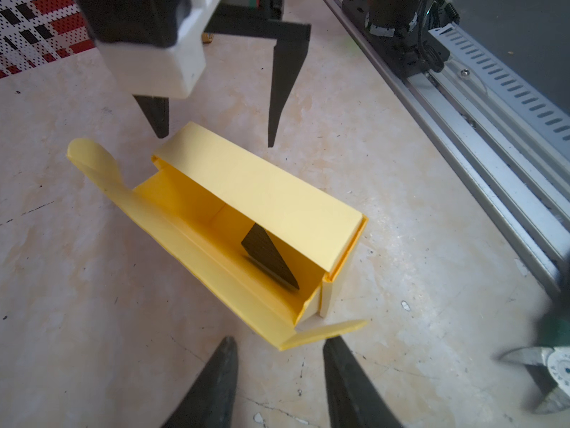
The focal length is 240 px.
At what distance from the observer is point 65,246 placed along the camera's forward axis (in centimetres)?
27.3

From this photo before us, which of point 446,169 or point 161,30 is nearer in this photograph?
point 161,30

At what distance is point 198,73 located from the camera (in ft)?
0.34

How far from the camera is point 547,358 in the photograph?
16.8cm

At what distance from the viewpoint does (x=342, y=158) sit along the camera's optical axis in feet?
0.91

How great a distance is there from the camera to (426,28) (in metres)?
0.35

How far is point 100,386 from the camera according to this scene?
0.676 feet

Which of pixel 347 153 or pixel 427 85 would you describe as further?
pixel 427 85

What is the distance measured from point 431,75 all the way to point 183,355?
417mm

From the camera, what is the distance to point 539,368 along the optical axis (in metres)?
0.17

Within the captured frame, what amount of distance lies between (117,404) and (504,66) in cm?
53.1

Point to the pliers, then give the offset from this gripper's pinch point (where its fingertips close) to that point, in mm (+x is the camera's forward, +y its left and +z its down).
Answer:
(563, 367), offset (70, -189, 46)

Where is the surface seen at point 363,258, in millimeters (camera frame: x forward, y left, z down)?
(226, -72, 39)

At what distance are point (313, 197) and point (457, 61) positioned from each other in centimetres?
32.6

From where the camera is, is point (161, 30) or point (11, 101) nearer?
point (161, 30)

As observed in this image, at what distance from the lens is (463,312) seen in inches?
7.77

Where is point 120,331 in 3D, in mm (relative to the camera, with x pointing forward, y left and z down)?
(224, 154, 103)

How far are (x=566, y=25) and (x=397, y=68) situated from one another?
0.23 meters

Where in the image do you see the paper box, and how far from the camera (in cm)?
(267, 200), 14.2 cm
